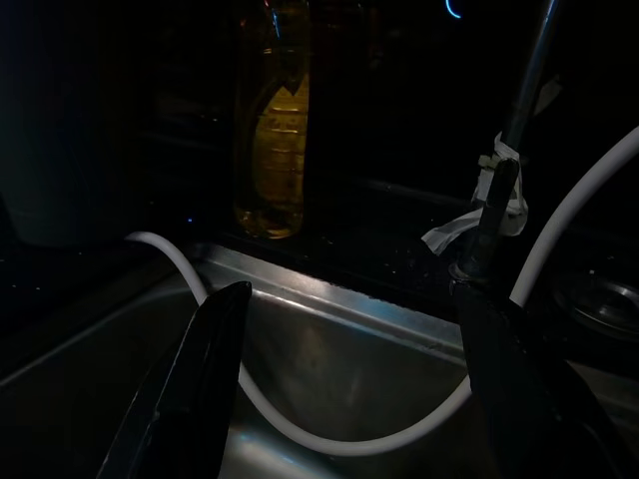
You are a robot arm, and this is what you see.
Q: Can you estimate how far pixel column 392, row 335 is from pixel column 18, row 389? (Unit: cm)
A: 26.4 centimetres
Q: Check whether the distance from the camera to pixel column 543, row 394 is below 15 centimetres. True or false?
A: true
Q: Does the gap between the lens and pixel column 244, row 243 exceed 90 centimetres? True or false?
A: false
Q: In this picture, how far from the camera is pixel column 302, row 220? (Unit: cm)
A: 40.2 centimetres
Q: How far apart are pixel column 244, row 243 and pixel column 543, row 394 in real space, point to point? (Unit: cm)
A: 35.1 centimetres
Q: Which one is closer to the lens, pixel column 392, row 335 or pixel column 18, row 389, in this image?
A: pixel column 18, row 389
